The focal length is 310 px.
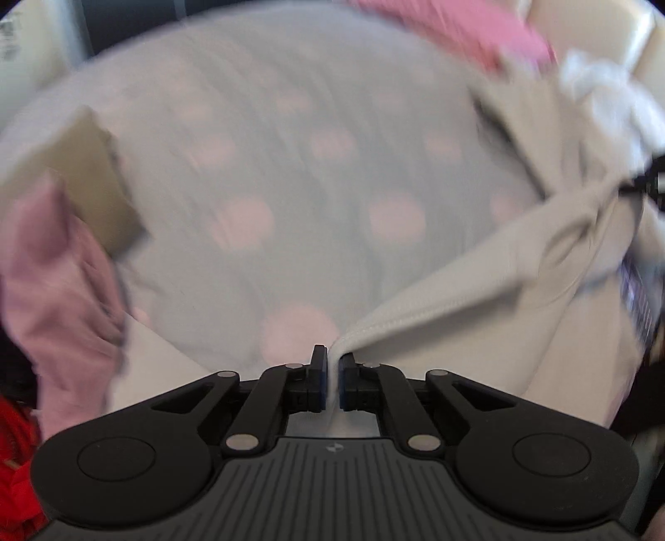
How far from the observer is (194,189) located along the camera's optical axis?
354 millimetres

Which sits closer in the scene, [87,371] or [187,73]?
[87,371]

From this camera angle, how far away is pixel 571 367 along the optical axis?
10.79 inches

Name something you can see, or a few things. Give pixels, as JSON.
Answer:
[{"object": "cream garment", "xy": [477, 300]}, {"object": "mauve garment", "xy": [62, 291]}]

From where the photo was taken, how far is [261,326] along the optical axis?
10.96 inches

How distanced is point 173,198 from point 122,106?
0.39 meters

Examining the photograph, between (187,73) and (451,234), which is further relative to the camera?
(187,73)

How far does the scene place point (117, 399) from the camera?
0.723 ft

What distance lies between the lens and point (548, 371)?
270mm

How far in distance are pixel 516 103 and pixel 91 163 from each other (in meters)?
0.69

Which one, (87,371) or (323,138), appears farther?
(323,138)

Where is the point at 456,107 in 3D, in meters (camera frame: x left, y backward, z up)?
(-0.230, -0.527, 0.348)

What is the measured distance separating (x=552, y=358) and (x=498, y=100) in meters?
0.45

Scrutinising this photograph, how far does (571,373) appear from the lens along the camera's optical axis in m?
0.27

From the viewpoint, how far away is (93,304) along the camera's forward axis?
8.24 inches

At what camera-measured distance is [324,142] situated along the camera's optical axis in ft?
1.37

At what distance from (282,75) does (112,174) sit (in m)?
0.41

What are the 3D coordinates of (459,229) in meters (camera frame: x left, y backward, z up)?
(-0.145, -0.362, 0.065)
